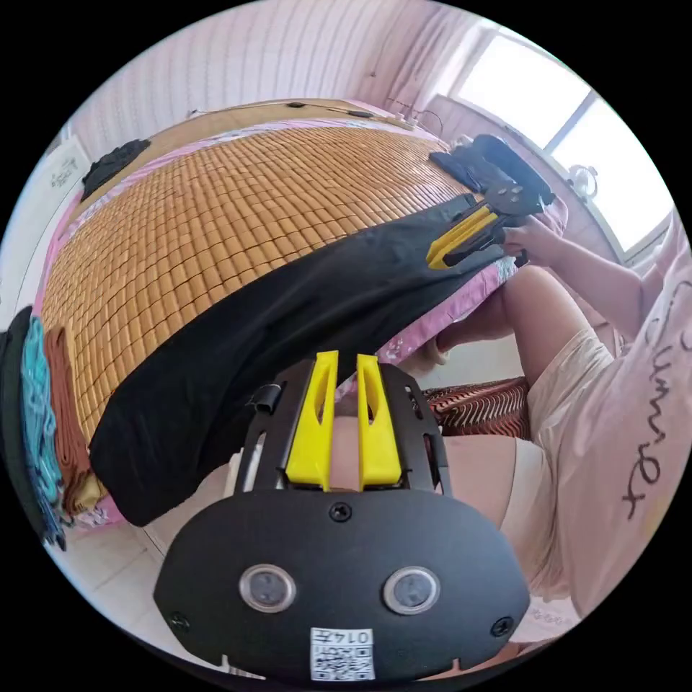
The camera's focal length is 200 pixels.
### At what distance from the camera does the spot at pixel column 334, row 185 appear (inches)?
14.3in

### What distance is the spot at pixel column 385, row 474 from the camera at (inches)?
2.4in

### What's the depth of the spot at pixel column 187, row 298 in this frame (inches)?
8.8in

### the spot at pixel column 298, row 499 further from lens than the spot at pixel column 347, row 197
no

### What's the camera depth reading for the spot at pixel column 409, row 468 (inches)?
2.4in

### How far is the spot at pixel column 418, row 283 from where the picture was taken (inches)?
11.9in

### Find the distance between the spot at pixel column 409, row 468 and the spot at pixel column 187, row 298. Answer in inches.
12.6in

### What's the as-the-crow-flies distance from the spot at pixel column 347, row 197 to the spot at pixel column 385, row 474 (inches)?
18.2in

